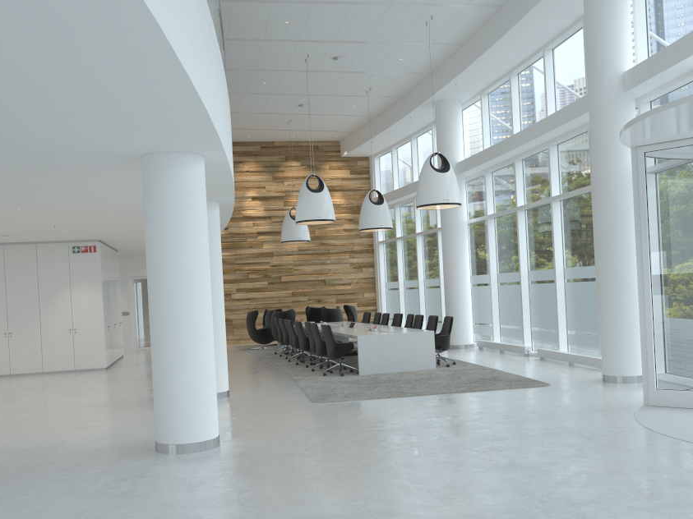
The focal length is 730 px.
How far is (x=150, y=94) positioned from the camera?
545cm

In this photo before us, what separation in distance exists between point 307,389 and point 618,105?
6.42 meters

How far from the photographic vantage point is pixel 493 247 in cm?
1732

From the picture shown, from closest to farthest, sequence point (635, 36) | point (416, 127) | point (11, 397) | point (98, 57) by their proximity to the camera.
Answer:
point (98, 57)
point (635, 36)
point (11, 397)
point (416, 127)

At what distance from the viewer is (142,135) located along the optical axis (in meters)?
6.73

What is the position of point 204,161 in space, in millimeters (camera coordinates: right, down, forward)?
(-1521, -1047, 7864)

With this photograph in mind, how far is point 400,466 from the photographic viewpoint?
639 cm

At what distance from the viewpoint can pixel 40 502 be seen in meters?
5.83

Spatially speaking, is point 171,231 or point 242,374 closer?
point 171,231

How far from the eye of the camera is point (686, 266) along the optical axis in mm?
8441

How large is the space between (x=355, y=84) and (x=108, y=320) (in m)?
8.52

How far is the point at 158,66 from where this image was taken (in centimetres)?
481

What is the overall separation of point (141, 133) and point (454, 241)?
39.8 ft

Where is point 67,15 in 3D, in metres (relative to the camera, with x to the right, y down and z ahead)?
(-1.46, -1.28, 3.89)

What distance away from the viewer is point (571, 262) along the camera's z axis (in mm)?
13874

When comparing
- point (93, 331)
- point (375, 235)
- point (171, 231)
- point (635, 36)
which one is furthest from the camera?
point (375, 235)

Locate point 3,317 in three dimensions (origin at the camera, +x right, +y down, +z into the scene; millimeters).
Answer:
(-7903, 1341, 16812)

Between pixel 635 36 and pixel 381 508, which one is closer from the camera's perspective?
pixel 381 508

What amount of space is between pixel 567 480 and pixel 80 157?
563cm

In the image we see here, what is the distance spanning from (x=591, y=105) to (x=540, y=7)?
92.4 inches

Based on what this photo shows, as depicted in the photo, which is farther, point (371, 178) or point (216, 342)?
point (371, 178)

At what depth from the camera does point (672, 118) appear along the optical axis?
7314mm

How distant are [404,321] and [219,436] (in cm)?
1595
